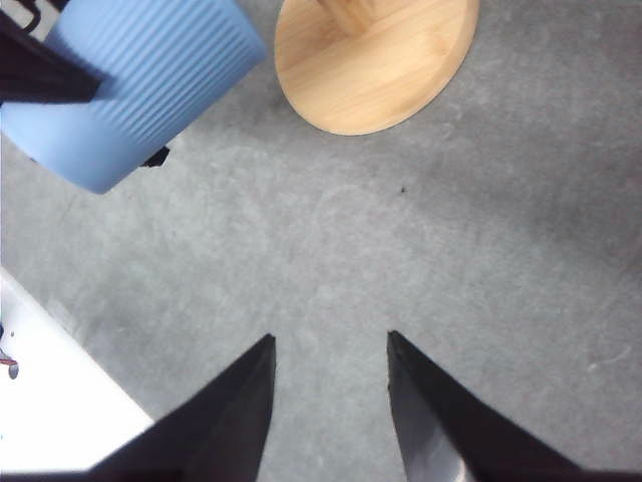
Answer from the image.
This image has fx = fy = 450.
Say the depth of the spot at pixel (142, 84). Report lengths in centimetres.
Depth: 17.6 centimetres.
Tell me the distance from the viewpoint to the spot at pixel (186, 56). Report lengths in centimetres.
Looks like 17.3 centimetres.
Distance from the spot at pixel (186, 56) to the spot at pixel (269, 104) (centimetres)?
Straight line: 18.7 centimetres.
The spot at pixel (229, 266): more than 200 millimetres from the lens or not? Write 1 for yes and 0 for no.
1
